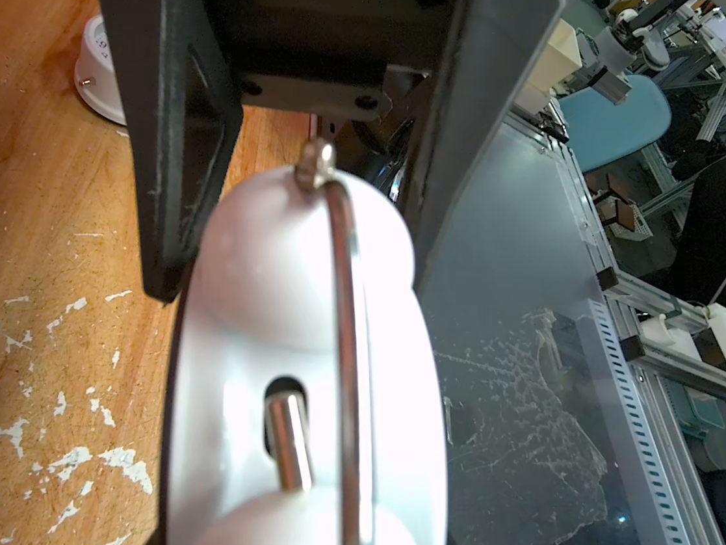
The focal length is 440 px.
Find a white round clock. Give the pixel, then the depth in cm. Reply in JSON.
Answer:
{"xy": [98, 71], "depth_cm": 33.1}

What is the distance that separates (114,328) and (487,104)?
0.932 ft

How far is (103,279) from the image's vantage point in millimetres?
295

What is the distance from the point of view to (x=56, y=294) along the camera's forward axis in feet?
0.892

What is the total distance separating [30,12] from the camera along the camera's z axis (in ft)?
1.194

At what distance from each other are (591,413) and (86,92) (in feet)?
2.031

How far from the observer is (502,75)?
95mm

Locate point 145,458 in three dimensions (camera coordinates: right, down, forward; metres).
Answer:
(-0.140, 0.112, 0.260)

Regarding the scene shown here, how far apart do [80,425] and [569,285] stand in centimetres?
63.1

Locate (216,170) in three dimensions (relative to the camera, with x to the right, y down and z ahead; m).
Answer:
(-0.042, -0.027, 0.121)

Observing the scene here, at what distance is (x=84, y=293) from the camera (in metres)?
0.283

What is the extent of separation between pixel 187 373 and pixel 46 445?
24.5 cm

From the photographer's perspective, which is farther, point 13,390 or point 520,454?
point 520,454

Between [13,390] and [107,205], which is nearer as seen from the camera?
[13,390]

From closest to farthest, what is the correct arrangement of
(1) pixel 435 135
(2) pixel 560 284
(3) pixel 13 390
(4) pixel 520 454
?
(1) pixel 435 135
(3) pixel 13 390
(4) pixel 520 454
(2) pixel 560 284

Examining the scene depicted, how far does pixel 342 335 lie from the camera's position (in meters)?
0.063

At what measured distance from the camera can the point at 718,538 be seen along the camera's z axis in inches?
23.14

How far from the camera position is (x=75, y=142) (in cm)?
33.1
